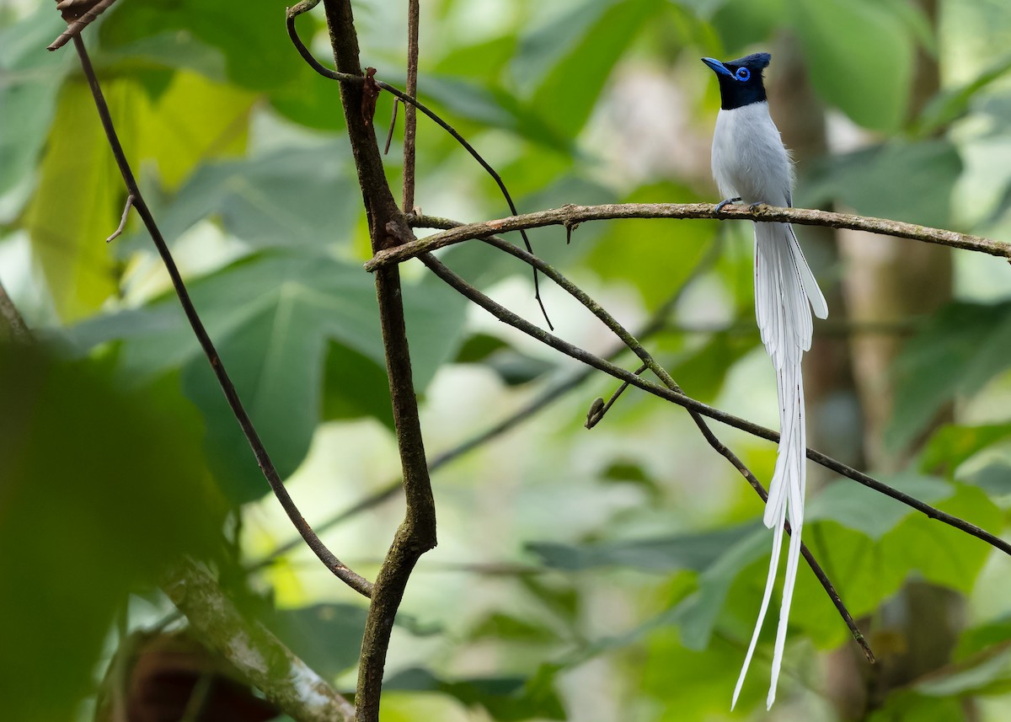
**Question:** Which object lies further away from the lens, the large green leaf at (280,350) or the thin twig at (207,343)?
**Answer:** large green leaf

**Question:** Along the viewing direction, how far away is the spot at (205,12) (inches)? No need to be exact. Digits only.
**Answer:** 51

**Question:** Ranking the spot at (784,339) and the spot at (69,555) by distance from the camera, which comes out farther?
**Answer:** spot at (784,339)

